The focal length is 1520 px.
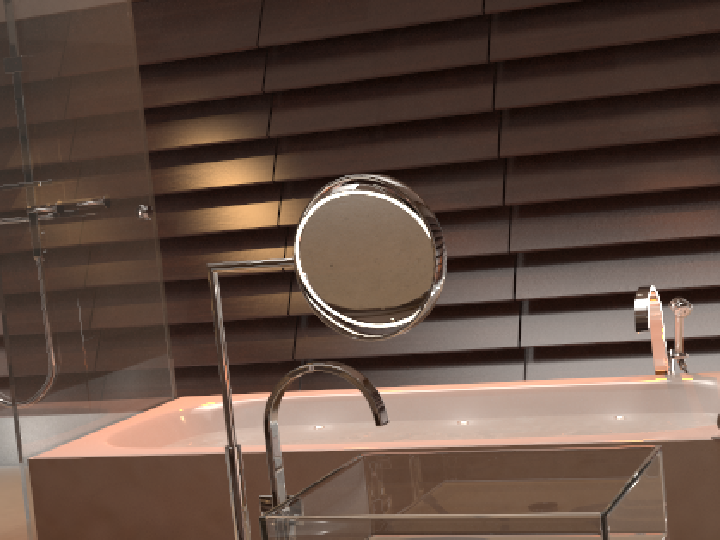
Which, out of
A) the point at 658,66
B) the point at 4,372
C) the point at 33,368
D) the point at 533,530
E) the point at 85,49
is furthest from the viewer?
the point at 658,66

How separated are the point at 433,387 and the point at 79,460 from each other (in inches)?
43.5

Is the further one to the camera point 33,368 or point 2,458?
point 2,458

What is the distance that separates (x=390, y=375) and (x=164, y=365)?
166 cm

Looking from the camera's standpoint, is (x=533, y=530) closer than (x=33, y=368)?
Yes

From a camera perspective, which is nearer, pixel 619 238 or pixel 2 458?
pixel 2 458

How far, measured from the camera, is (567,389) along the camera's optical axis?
173 inches

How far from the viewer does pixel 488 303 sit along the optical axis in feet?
20.4

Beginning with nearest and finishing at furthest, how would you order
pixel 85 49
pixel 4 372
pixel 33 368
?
pixel 33 368 < pixel 85 49 < pixel 4 372

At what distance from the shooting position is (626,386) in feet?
14.2

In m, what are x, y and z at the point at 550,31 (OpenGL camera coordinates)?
(0.74, 0.93, -5.94)

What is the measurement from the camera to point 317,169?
6324 millimetres

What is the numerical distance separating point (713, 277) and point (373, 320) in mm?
4289

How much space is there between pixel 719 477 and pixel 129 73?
2.31 meters

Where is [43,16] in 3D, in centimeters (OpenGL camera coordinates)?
(-92, 74, -436)

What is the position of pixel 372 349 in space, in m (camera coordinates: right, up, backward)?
(0.05, -0.33, -6.32)

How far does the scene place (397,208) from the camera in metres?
1.65

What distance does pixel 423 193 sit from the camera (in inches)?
244

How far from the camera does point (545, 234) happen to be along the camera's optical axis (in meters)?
6.03

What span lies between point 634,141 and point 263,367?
188 centimetres

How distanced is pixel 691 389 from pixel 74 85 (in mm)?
1980

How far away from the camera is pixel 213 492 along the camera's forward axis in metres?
3.91

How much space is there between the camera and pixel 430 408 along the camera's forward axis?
14.9ft
